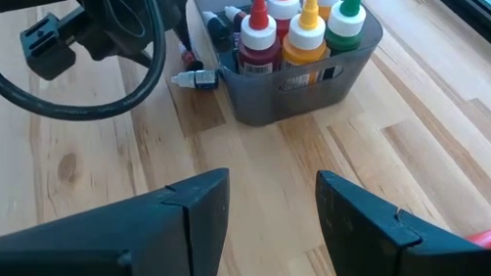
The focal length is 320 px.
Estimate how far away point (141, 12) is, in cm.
20.6
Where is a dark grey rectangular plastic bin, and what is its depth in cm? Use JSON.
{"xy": [263, 104], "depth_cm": 27.9}
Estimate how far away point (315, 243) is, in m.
0.251
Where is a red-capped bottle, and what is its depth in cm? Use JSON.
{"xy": [258, 44], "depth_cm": 23.7}
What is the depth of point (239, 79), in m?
0.246
